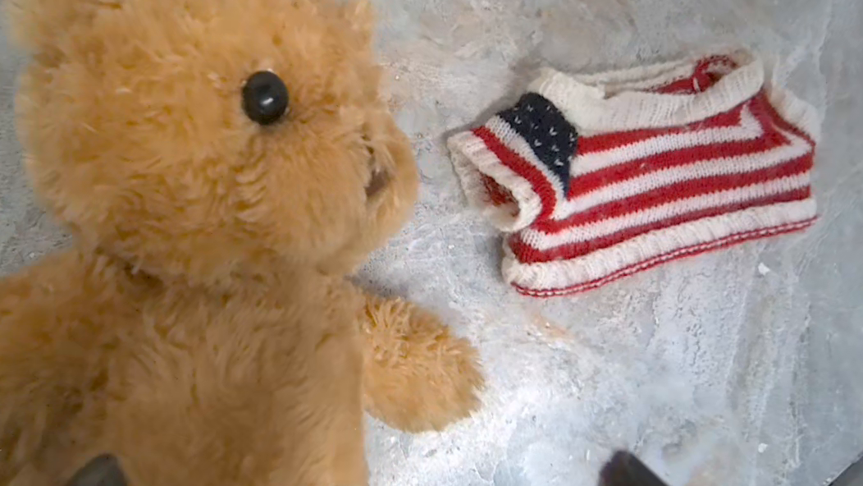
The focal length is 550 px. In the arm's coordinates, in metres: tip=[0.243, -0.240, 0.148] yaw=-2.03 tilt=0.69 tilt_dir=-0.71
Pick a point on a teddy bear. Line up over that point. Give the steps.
Teddy bear: at (193, 348)
Going straight down, the gripper lands at: (311, 409)
Error right in the image ≈ -0.033 m
Error up in the image ≈ 0.016 m
Image right, in the arm's axes = (cos(yaw), sin(yaw)) = (cos(-2.03), sin(-2.03)) = (-0.443, -0.896)
Image up, in the arm's axes = (-sin(yaw), cos(yaw)) = (0.896, -0.443)
Move = error right × image right + error up × image up = -0.033 × (-0.443, -0.896) + 0.016 × (0.896, -0.443) = (0.029, 0.022) m
Target = tip + move = (0.243, -0.240) + (0.029, 0.022) = (0.272, -0.218) m
Length of the move = √(0.029² + 0.022²) = 0.036 m
Lined up before the move (within 0.02 m)? 0.036 ≥ 0.02, so no
